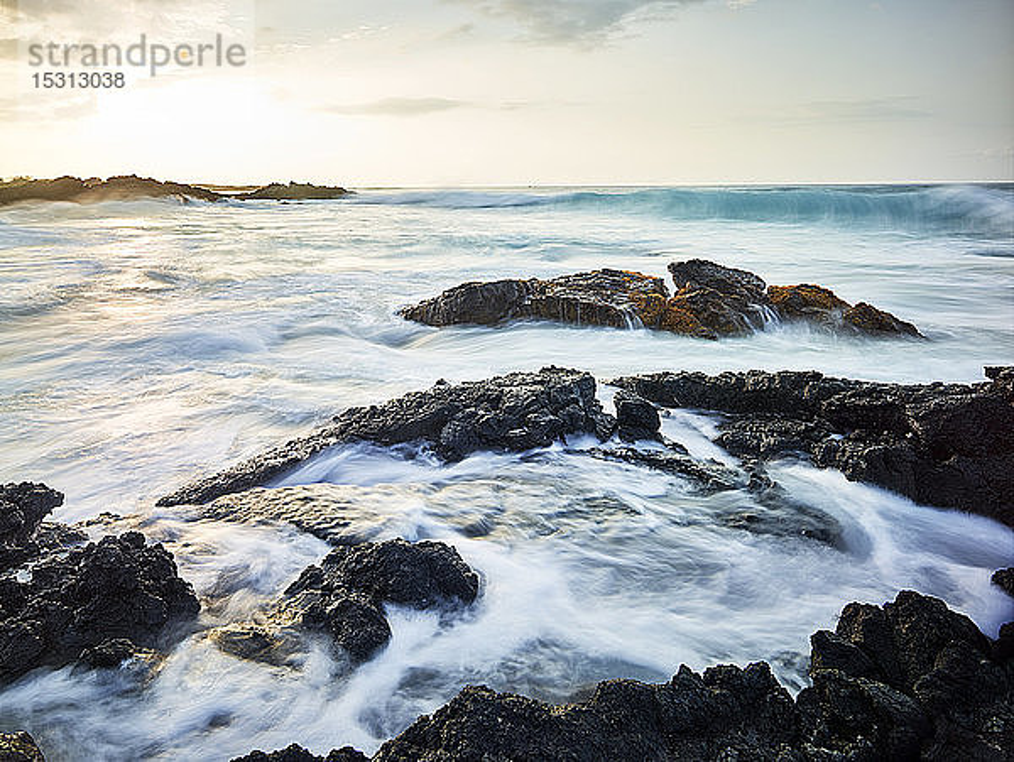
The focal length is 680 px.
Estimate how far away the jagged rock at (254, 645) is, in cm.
267.2
